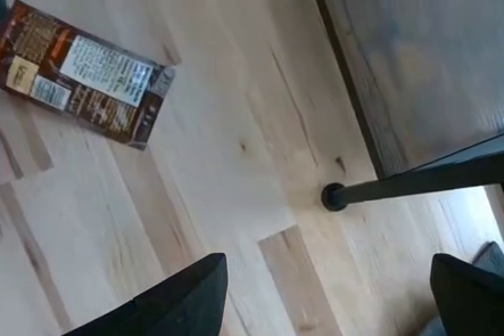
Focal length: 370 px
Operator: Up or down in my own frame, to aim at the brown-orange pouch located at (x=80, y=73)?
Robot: up
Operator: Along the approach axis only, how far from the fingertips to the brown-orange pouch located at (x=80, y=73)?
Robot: 223 mm
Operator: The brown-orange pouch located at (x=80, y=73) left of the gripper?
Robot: yep
